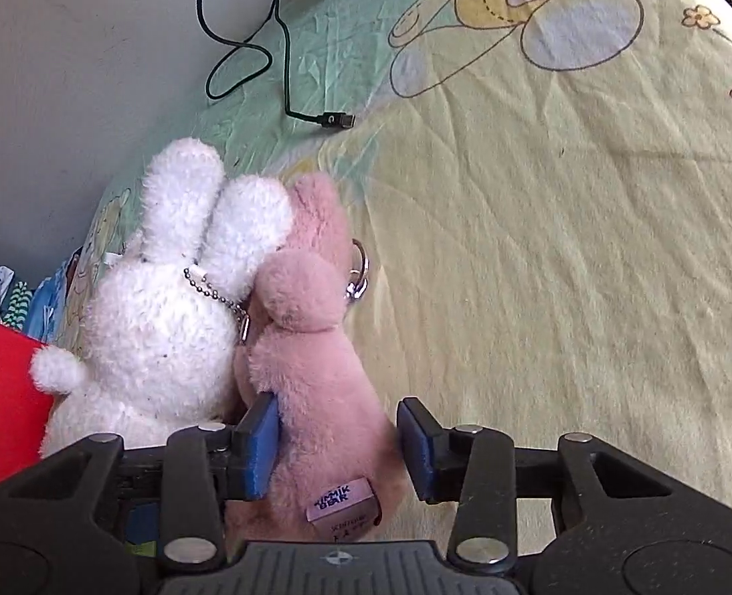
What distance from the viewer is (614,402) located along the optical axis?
135 mm

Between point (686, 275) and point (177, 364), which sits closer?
point (686, 275)

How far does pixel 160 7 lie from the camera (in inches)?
18.63

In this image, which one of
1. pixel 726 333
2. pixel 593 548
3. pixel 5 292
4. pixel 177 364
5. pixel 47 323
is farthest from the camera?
pixel 5 292

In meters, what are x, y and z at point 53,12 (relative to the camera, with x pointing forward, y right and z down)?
(0.451, -0.385, -0.353)

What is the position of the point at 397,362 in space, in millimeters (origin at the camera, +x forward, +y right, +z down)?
(199, 13, 26)

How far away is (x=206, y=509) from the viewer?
6.5 centimetres

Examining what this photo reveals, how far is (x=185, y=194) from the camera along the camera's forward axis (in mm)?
178

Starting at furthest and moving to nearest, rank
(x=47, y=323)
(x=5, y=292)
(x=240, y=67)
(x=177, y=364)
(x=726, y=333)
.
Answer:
(x=5, y=292), (x=47, y=323), (x=240, y=67), (x=177, y=364), (x=726, y=333)

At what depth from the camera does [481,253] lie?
19.1 centimetres

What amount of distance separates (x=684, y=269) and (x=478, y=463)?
3.96 inches

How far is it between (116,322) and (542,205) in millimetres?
166

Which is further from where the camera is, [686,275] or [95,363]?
[95,363]

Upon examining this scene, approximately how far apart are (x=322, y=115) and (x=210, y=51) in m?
0.339

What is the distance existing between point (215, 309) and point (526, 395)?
0.115 meters

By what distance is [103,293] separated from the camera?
0.176m

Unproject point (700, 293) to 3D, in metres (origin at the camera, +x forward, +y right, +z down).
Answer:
(0.127, 0.102, 0.000)

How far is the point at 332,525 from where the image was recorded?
0.115 meters

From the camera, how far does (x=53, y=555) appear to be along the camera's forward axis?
48 millimetres

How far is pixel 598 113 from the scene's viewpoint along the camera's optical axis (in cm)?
17.3

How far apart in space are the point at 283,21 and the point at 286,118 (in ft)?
0.588

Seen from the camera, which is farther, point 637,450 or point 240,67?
point 240,67

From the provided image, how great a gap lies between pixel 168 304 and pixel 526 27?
0.213 meters
